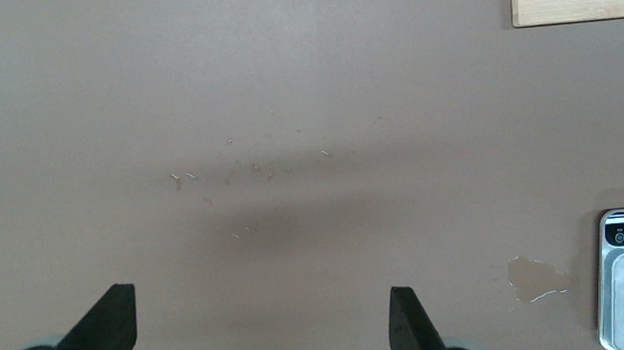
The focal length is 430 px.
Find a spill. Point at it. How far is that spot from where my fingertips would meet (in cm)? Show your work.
Where the fingertips would meet: pixel (264, 296), depth: about 16.4 cm
Spill: pixel (536, 279), depth: about 60.5 cm
Forward = object depth - fingertip depth = 60.5 - 16.4 = 44.1 cm
Right of the fingertips: about 35.7 cm
Down from the fingertips: about 14.4 cm
Straight-line distance = sqrt(forward^2 + right^2 + down^2) = sqrt(44.1^2 + 35.7^2 + 14.4^2) = 58.5 cm
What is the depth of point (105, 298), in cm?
13.7
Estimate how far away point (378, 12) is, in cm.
55.1
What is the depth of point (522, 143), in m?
0.578
